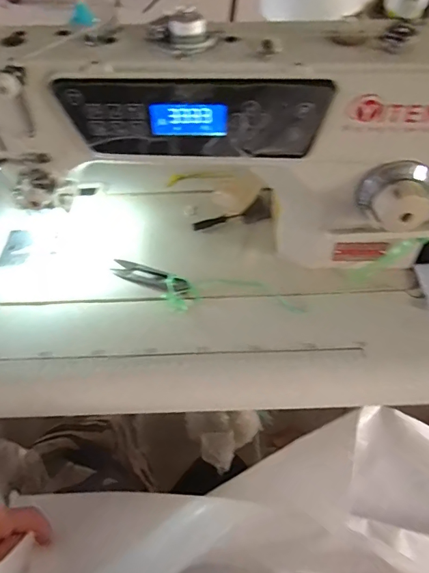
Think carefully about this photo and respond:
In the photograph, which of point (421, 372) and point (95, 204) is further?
point (95, 204)

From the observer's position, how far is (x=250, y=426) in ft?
1.78

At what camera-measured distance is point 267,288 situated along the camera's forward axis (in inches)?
17.55

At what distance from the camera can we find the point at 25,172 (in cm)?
36.7

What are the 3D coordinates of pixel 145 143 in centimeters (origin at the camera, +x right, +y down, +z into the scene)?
(-5.6, -11.5, 34.5)

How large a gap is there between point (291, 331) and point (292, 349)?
0.02m

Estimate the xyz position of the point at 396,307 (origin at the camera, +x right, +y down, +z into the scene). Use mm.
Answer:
(179, 20, 419)

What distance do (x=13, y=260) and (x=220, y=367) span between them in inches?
10.57

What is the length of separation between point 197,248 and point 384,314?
209 millimetres

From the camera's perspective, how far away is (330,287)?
0.44 m

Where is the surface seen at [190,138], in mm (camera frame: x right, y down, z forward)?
(-20, -120, 345)

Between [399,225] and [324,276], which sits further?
[324,276]

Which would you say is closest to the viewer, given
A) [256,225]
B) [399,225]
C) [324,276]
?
[399,225]

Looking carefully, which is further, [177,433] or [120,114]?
[177,433]

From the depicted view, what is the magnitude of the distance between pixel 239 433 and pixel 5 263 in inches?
13.49

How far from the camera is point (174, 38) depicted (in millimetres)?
322

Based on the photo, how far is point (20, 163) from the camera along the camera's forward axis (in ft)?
1.20

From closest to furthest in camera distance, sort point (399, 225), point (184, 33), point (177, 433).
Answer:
point (184, 33) < point (399, 225) < point (177, 433)

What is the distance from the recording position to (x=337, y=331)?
1.337 ft

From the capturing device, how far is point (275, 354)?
0.39 meters

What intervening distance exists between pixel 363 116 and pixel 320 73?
50mm

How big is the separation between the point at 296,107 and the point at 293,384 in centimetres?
23.4

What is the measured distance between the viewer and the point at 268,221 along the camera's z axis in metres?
0.50
